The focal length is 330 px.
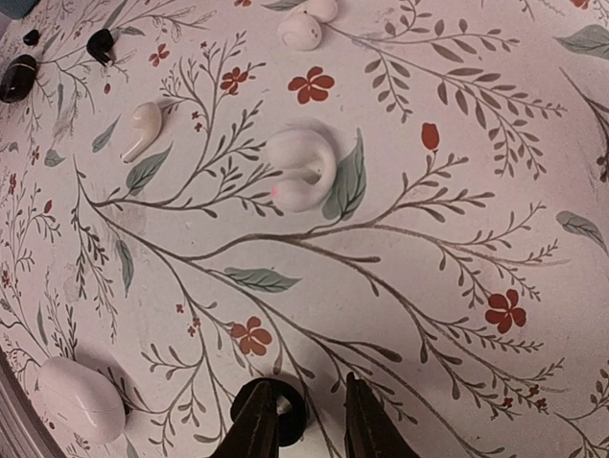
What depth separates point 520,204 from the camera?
0.293 feet

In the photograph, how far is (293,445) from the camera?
4.11 inches

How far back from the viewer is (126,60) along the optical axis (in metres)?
0.155

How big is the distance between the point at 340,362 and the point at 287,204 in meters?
0.055

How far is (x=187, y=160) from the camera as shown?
0.130 m

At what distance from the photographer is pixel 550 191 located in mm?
86

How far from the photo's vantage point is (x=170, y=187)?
13.2 cm

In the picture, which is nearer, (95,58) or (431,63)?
(431,63)

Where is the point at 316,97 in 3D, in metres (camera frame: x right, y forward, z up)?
(0.004, 0.114, 0.049)

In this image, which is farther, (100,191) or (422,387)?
(100,191)

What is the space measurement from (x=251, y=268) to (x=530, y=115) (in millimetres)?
114

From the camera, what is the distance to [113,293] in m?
0.138

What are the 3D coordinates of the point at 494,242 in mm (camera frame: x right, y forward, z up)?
(60, 91, -4)

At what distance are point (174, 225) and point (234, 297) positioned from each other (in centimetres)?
4.1

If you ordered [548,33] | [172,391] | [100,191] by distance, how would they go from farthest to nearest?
[100,191] > [172,391] > [548,33]

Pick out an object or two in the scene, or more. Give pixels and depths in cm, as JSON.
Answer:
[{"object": "white earbud", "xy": [140, 130], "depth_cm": 13.3}, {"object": "black earbud", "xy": [292, 421], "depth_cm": 10.0}]

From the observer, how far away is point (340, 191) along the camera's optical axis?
108 mm

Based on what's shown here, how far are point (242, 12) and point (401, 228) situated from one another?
12.3 centimetres
